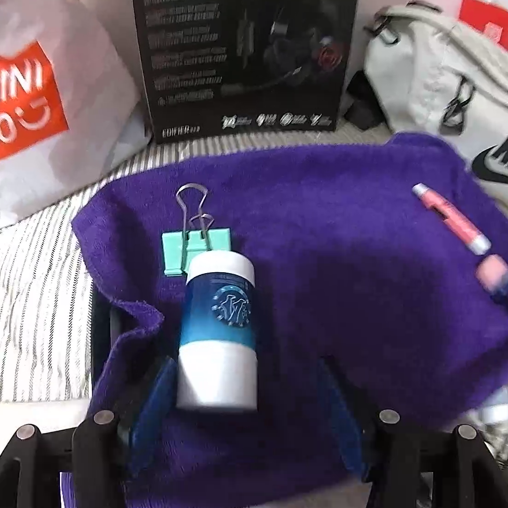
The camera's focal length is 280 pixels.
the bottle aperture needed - 3.2 cm
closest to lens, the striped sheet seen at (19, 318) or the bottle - the bottle
